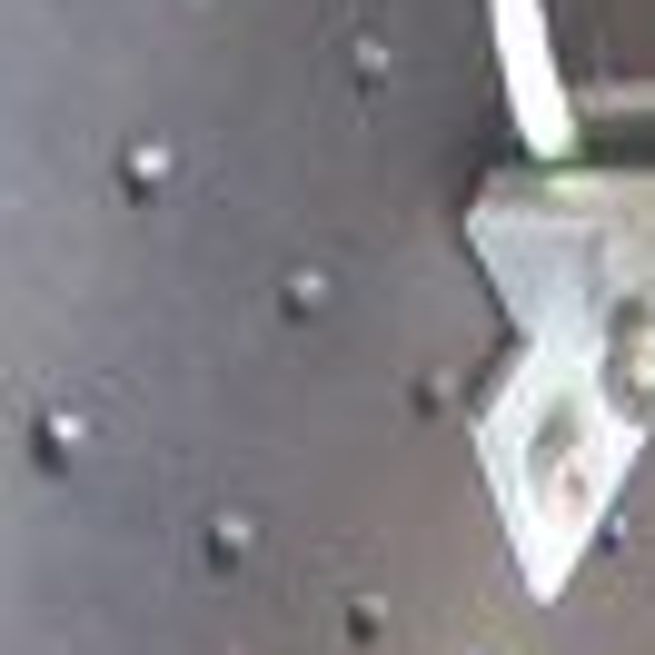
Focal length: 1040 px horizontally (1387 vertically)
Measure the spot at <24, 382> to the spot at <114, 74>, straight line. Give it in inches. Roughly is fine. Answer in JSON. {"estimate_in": 1}
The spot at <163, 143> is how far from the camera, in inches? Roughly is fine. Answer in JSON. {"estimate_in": 5}
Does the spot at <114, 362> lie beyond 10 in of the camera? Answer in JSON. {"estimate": false}
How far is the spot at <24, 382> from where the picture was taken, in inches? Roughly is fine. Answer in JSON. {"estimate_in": 4}
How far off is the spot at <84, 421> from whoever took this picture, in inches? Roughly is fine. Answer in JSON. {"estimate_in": 4}
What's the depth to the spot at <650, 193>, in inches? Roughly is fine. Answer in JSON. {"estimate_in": 5}
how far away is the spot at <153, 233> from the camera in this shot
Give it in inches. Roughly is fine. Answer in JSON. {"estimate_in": 5}
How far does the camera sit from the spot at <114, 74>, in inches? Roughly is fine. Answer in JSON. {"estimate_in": 4}
